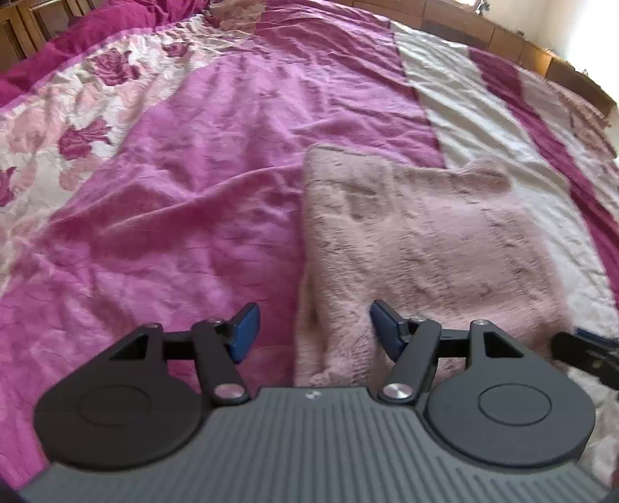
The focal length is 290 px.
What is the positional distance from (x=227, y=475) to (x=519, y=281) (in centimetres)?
20.5

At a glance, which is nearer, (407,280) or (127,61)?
(407,280)

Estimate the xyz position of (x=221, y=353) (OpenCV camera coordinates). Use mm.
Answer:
(-27, 34, 77)

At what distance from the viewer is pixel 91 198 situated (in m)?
0.219

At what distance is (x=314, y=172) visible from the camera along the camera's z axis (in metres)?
0.216

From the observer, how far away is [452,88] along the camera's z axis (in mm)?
539

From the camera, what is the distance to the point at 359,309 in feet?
0.478

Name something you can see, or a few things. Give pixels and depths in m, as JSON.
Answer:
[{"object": "fuzzy dusty-pink knit garment", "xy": [418, 240], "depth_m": 0.190}, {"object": "bedspread", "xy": [186, 201], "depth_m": 0.224}]

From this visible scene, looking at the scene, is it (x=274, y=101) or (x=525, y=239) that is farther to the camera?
(x=274, y=101)

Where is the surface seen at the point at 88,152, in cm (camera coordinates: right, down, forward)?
(-27.3, -10.5, 25.9)

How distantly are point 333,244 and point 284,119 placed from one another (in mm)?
229

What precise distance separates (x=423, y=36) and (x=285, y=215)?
92.7 centimetres

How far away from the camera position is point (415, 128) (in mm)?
388

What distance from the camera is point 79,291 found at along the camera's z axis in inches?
6.63

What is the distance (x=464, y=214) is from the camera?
211 mm

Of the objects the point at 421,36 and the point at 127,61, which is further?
the point at 421,36

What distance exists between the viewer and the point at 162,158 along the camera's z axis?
0.895ft

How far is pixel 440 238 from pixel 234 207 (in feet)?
0.540
